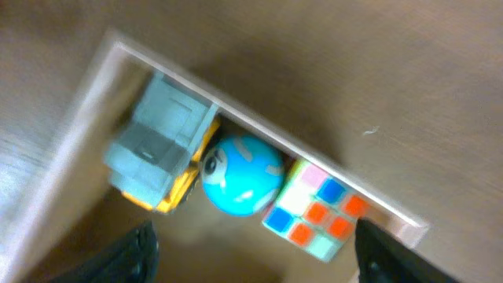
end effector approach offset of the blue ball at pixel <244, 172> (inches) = 3.0
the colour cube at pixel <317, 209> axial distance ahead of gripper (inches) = 2.9
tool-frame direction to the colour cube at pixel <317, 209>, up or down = down
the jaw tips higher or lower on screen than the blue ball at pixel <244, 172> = lower
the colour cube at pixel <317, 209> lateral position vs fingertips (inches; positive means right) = +1.9
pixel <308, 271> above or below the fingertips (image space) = below
